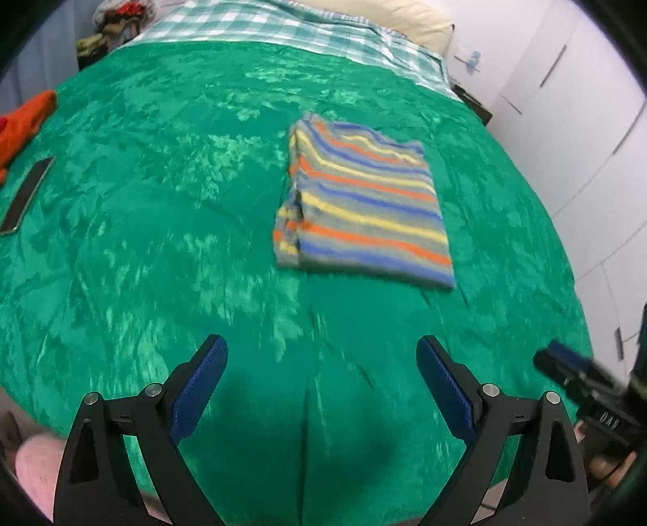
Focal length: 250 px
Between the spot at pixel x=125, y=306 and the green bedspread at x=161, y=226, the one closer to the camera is the spot at pixel x=125, y=306.
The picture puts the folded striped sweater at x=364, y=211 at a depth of 25.7 centimeters.
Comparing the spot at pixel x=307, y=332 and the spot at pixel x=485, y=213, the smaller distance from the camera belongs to the spot at pixel x=307, y=332.
